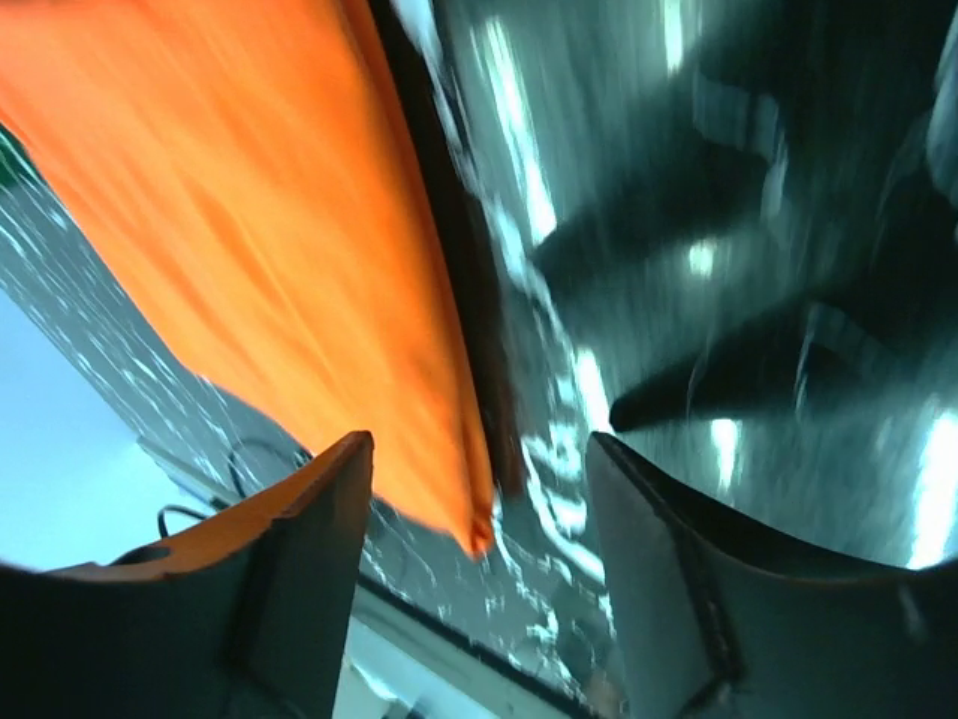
[request] Estimate the left/right move needed to align the gripper with the orange cloth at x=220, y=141. Round it.
[reply] left 0.06 m
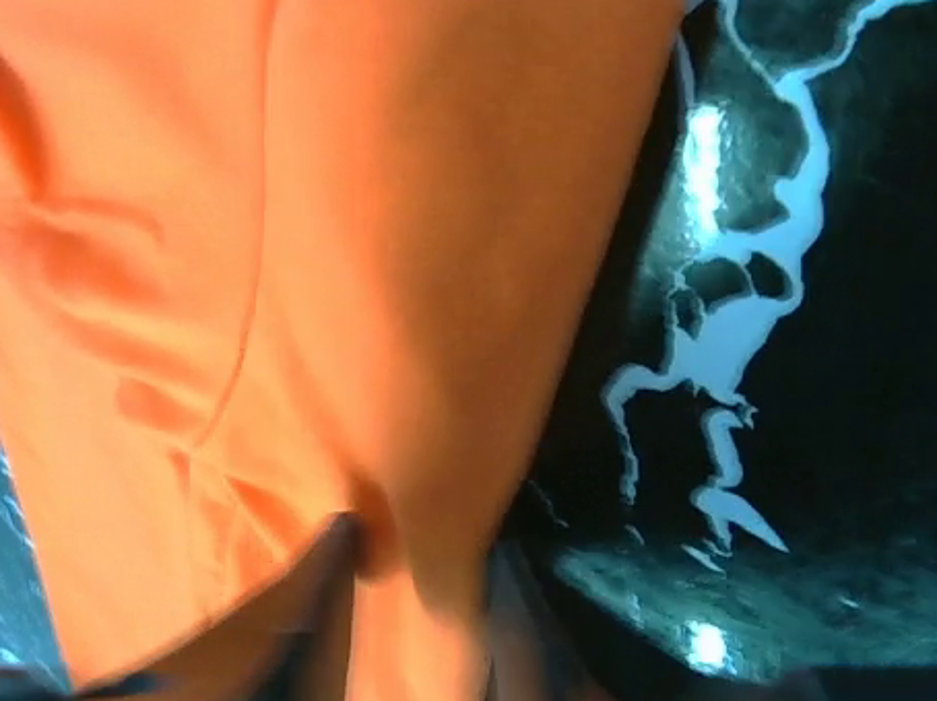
[request] Estimate the left/right move needed to align the gripper with the orange cloth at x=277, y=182. Round it.
[reply] left 0.02 m
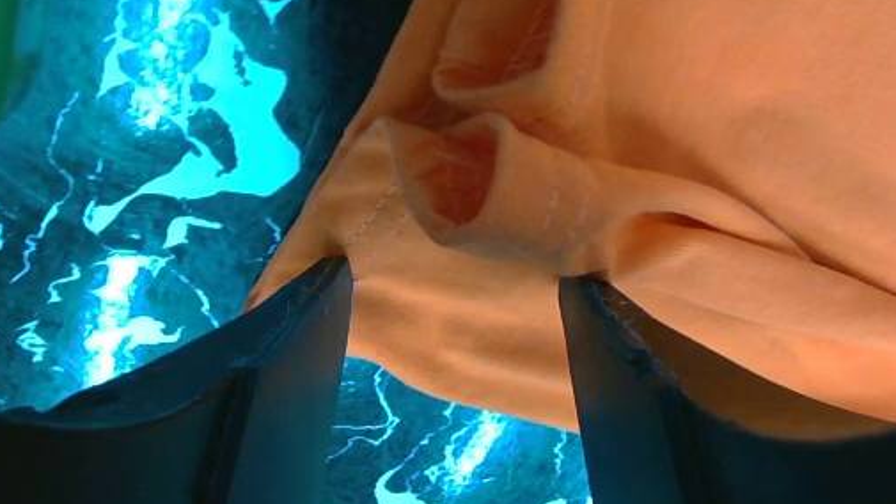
[request] Estimate the left/right move needed to align the gripper with the orange cloth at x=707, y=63. Round it.
[reply] right 0.05 m
